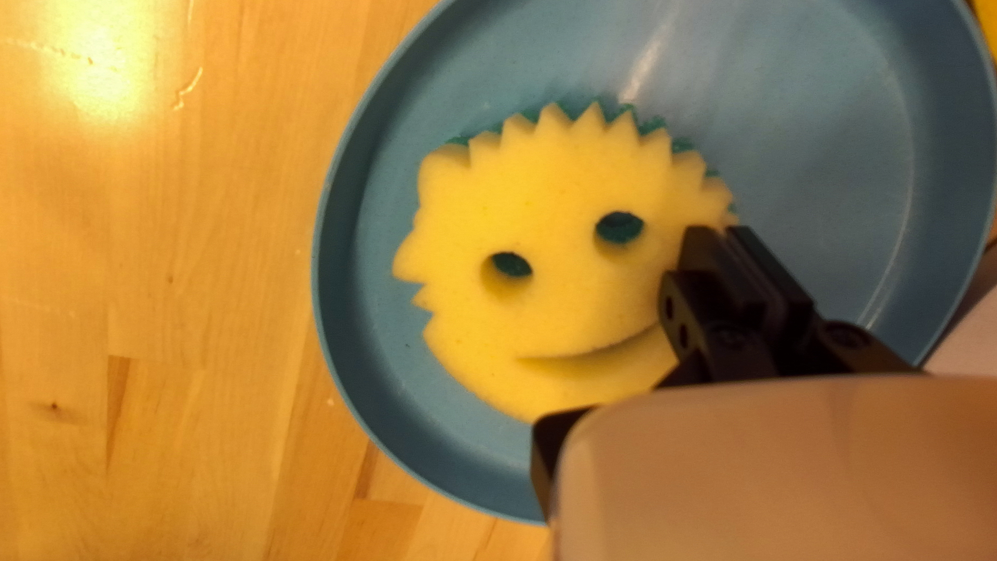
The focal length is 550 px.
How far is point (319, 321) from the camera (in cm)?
18.7
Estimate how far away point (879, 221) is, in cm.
22.3
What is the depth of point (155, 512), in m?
0.253
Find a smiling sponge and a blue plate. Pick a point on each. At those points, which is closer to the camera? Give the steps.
Smiling sponge: pixel (550, 218), depth ≈ 15.3 cm
Blue plate: pixel (830, 145), depth ≈ 20.4 cm
Comparison: 15.3 < 20.4
Answer: smiling sponge
